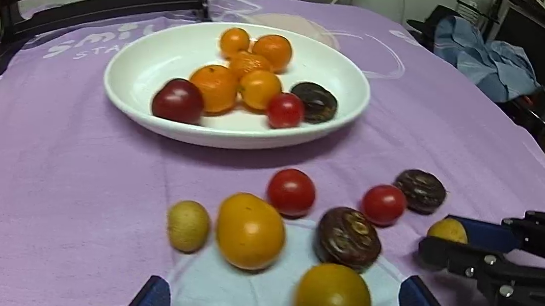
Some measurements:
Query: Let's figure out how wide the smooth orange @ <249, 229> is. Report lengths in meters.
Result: about 0.037 meters
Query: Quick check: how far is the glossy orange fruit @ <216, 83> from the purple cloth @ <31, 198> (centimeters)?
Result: about 16.8 centimeters
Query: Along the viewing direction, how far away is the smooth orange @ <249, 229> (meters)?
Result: about 0.148 meters
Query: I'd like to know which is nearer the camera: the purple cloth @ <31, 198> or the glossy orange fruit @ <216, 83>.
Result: the purple cloth
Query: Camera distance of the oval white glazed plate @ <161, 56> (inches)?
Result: about 11.6 inches
